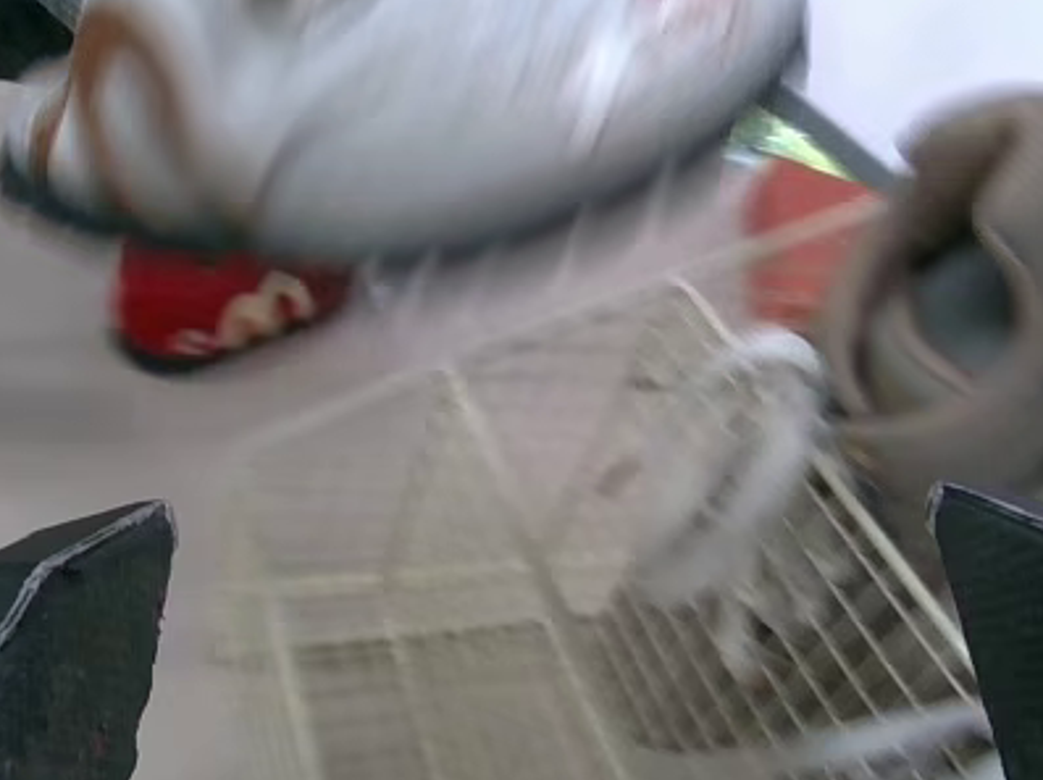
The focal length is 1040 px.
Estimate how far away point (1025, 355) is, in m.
0.227
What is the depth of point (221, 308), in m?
0.447
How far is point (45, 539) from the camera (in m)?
0.082
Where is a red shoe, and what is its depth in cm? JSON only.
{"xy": [190, 313], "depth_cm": 44.6}
